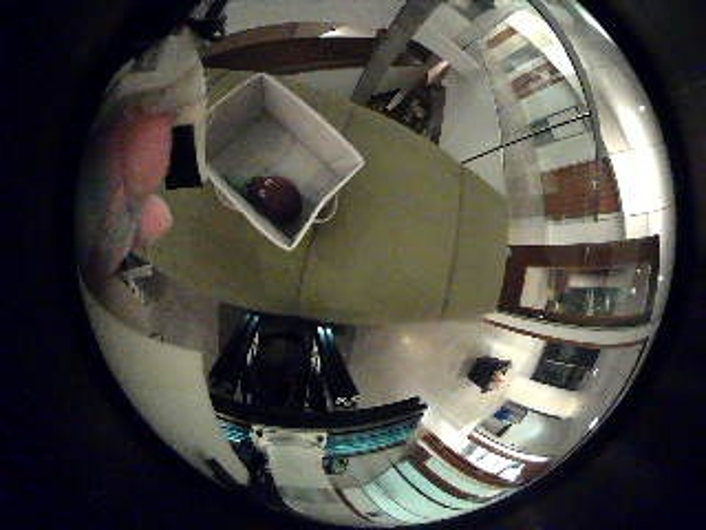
- Please estimate how far pixel 482,171 lies from pixel 413,367. (in cm) Answer in JSON.
- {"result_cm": 270.3}
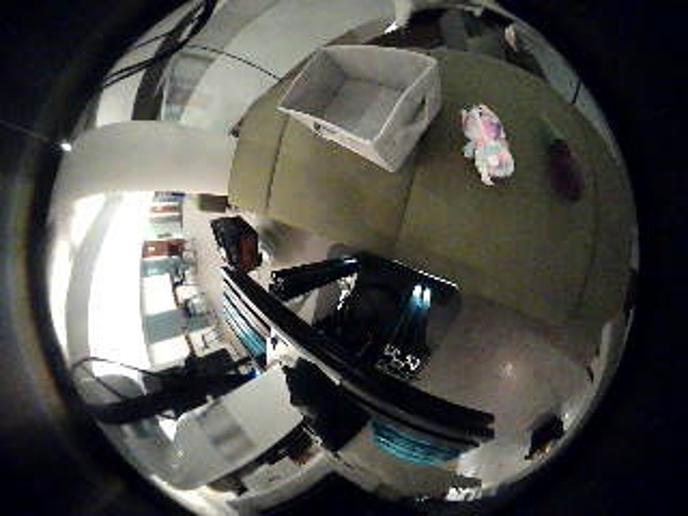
- Please estimate how far pixel 256,360 lies from pixel 446,162. (in cm) Answer in JSON.
- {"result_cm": 60.8}
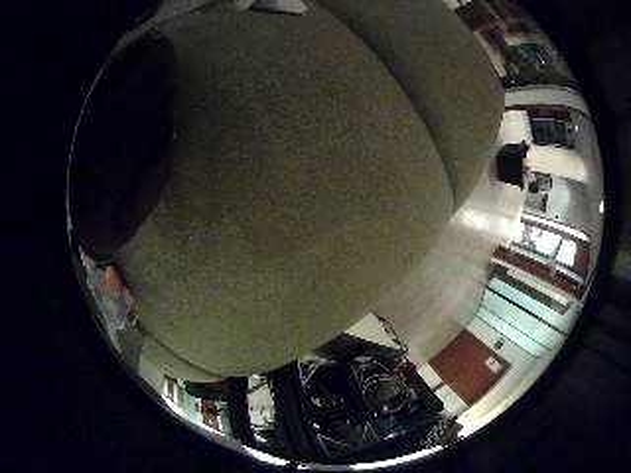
- Please estimate how far pixel 241,302 lies from pixel 247,178. (in cm) Answer in JSON.
- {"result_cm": 10.6}
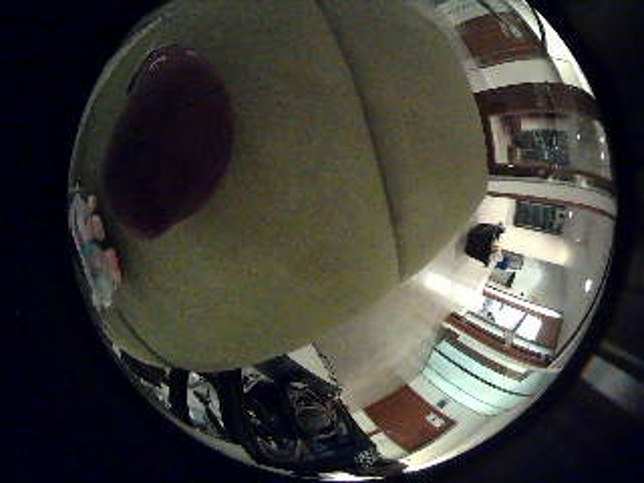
- Please estimate how far pixel 296,218 lies from pixel 347,69. (in cm) Answer in JSON.
- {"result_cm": 19.8}
